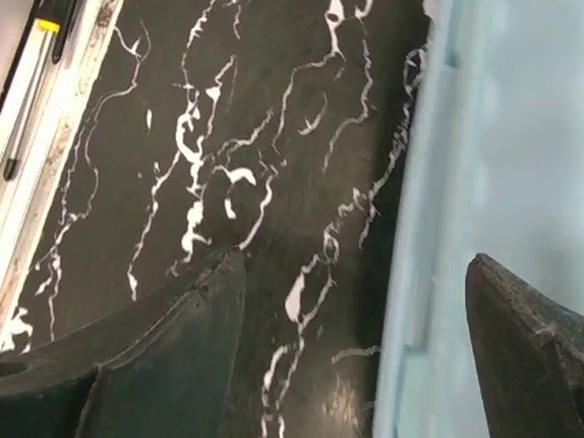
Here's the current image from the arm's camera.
The spot at pixel [135, 330] — depth?
a) 0.064 meters b) 0.096 meters
-> b
The spot at pixel [3, 341] — depth?
a) 0.355 meters b) 0.651 meters
-> a
The spot at pixel [141, 126] — depth?
a) 0.348 meters b) 0.179 meters
-> a
The spot at pixel [48, 203] — depth?
a) 0.679 meters b) 0.184 meters c) 0.354 meters
-> c
The spot at pixel [45, 104] — depth?
a) 0.542 meters b) 0.383 meters
-> b
The spot at pixel [75, 133] — depth?
a) 0.352 meters b) 0.140 meters c) 0.222 meters
-> a
how far is the spot at pixel [3, 341] from the spot at pixel [75, 133] in real life
a) 0.125 meters b) 0.086 meters
-> a
